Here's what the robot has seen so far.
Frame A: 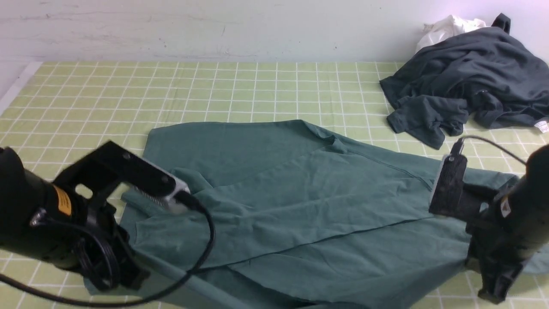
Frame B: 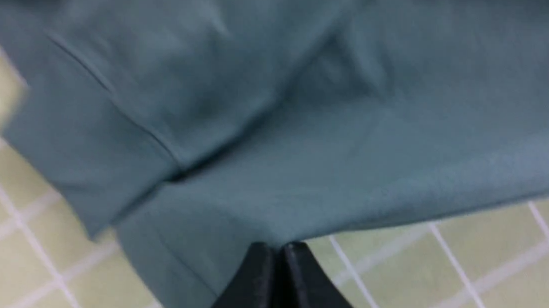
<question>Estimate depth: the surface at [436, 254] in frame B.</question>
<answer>Its depth is about 23.3 centimetres.</answer>
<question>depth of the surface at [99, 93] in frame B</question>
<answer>Approximately 23.4 centimetres.</answer>
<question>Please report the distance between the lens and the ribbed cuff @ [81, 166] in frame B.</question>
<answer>23.4 centimetres.</answer>
